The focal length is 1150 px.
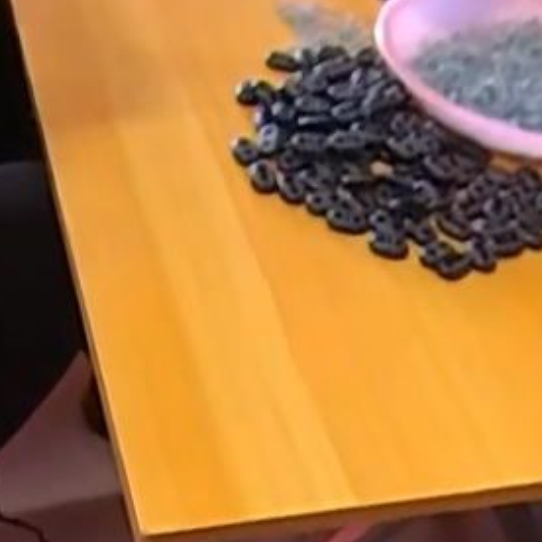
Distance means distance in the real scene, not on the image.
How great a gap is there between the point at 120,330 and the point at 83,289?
37 mm

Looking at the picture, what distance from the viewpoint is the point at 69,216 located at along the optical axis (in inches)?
24.82

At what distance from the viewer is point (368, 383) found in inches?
21.44

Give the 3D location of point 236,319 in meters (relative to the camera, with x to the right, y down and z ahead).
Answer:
(-0.017, 0.023, 0.559)

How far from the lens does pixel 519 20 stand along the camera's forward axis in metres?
0.814

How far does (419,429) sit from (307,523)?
7.5cm

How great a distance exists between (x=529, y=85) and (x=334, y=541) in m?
0.365

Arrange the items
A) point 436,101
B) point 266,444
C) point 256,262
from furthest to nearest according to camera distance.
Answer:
1. point 436,101
2. point 256,262
3. point 266,444

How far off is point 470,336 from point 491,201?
11.5cm

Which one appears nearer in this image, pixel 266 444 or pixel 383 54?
pixel 266 444

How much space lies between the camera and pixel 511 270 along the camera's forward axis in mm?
636

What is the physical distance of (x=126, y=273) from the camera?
58.5 centimetres

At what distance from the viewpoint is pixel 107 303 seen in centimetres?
57.2

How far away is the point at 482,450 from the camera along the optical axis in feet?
1.743

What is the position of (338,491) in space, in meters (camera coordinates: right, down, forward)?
(0.030, 0.097, 0.509)

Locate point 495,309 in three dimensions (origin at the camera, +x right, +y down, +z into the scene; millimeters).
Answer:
(117, 20, 609)

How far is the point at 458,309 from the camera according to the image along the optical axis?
0.605 m

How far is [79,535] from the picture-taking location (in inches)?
42.49

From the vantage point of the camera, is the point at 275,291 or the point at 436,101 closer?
the point at 275,291

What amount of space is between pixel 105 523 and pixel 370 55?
0.547 m

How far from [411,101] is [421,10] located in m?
0.092

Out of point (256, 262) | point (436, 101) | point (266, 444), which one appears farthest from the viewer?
point (436, 101)
